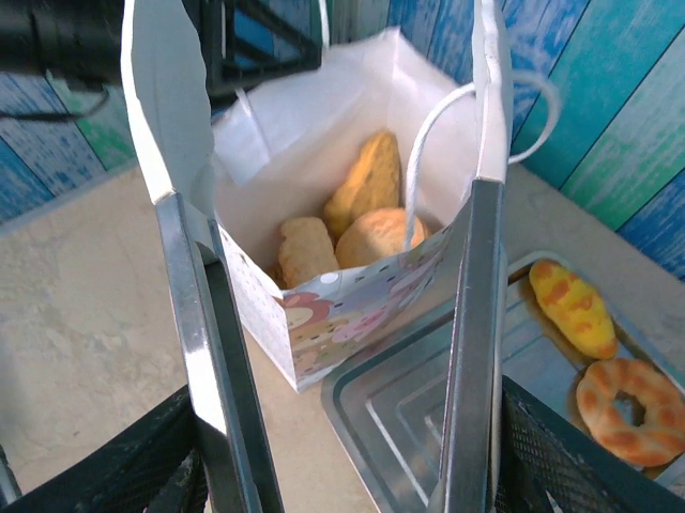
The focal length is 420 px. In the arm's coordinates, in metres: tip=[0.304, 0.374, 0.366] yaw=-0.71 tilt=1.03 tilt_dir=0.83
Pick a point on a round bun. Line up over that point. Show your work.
Round bun: at (650, 444)
Spot straight below the gripper: (333, 482)
Offset right in the picture: about 0.304 m
Offset up in the picture: about 0.031 m
Picture right, in the arm's axes = (cos(yaw), sin(yaw)) = (cos(-0.71), sin(-0.71)) = (0.758, -0.652)
Picture up, in the arm's axes = (-sin(yaw), cos(yaw)) = (0.652, 0.758)
Move = offset right * picture right + offset up * picture up = 0.304 * (0.758, -0.652) + 0.031 * (0.652, 0.758) = (0.251, -0.175) m
New position = tip + move = (0.304, 0.374) + (0.251, -0.175) = (0.555, 0.199) m
Distance to move = sqrt(0.251^2 + (-0.175)^2) = 0.306 m
Lined up to begin with (within 0.02 m)? 0.306 >= 0.02, so no
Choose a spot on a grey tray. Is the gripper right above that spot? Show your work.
Grey tray: at (383, 398)
Spot straight below the gripper: (333, 482)
Offset right in the picture: about 0.052 m
Offset up in the picture: about 0.079 m
Picture right, in the arm's axes = (cos(yaw), sin(yaw)) = (cos(-0.71), sin(-0.71)) = (0.758, -0.652)
Picture up, in the arm's axes = (-sin(yaw), cos(yaw)) = (0.652, 0.758)
Move = offset right * picture right + offset up * picture up = 0.052 * (0.758, -0.652) + 0.079 * (0.652, 0.758) = (0.091, 0.026) m
New position = tip + move = (0.304, 0.374) + (0.091, 0.026) = (0.395, 0.400) m
Distance to move = sqrt(0.091^2 + 0.026^2) = 0.095 m
Lined up (within 0.02 m)? 0.095 >= 0.02, so no
